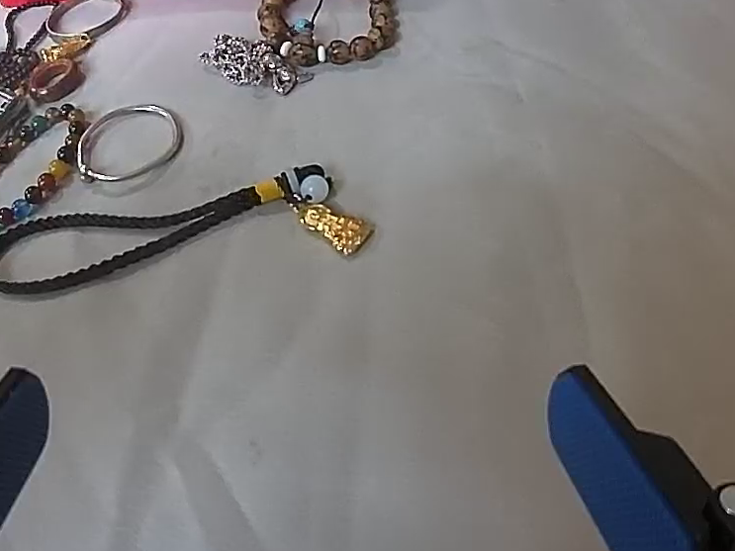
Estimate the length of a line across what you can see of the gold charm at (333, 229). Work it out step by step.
Real size ≈ 2.7 cm
Edges: (297, 215), (365, 242)
Size in the image = √((365 − 297)² + (242 − 215)²) = 73 px
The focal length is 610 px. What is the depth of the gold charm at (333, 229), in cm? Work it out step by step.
Distance from the camera = focal length × real size ÷ size in the image = 610 × 2.7 ÷ 73 = 22.6 cm
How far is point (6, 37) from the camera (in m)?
0.33
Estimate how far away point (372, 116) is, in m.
0.26
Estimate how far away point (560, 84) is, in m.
0.26
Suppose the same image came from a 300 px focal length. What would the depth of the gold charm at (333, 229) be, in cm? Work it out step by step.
Distance from the camera = focal length × real size ÷ size in the image = 300 × 2.7 ÷ 73 = 11.1 cm
